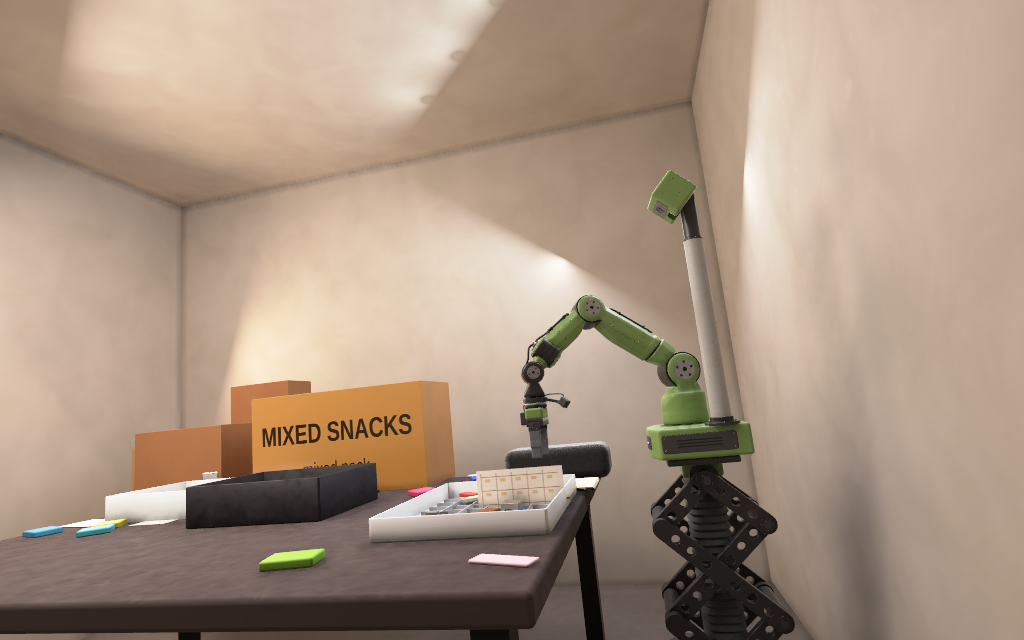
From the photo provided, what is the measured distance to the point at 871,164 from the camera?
3.746ft

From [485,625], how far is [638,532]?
232.2 centimetres

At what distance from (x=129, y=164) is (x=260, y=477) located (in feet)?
7.87

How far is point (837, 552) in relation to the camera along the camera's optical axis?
1.70m

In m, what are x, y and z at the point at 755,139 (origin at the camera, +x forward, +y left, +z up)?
(1.987, -0.908, 0.673)

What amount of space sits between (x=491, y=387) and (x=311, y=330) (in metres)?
1.33

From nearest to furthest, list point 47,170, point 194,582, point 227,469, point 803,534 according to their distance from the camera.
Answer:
point 194,582
point 803,534
point 227,469
point 47,170

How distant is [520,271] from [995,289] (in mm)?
2628

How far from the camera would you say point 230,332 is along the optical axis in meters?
3.77

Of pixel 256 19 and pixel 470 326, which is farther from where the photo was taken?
pixel 470 326

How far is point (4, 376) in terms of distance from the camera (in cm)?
274.6

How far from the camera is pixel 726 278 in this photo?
9.509ft

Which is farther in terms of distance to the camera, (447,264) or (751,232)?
(447,264)

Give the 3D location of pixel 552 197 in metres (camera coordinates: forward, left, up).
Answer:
(3.356, -0.255, 0.772)

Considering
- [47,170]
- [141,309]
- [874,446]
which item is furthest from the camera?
[141,309]

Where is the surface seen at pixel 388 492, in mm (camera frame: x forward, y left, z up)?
(2255, 523, -730)

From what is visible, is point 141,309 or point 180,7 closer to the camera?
point 180,7

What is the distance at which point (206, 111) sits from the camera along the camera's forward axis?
9.419 feet

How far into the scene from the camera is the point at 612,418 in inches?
121.52

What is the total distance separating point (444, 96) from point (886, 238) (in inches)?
95.03

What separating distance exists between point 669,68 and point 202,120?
2583mm

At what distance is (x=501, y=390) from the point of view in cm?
326.0

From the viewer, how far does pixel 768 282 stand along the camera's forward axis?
2074mm
